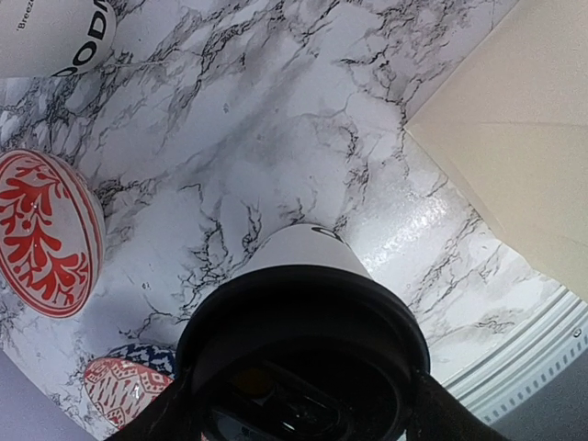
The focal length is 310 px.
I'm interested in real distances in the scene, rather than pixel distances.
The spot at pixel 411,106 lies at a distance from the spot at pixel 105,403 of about 0.327 m.
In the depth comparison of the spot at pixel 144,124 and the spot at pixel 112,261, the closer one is the spot at pixel 144,124.
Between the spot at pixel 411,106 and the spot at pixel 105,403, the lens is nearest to the spot at pixel 411,106.
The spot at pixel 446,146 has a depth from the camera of 0.176 m.
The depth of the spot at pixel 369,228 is 0.194 m.
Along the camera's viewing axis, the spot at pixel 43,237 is 0.186 m out.
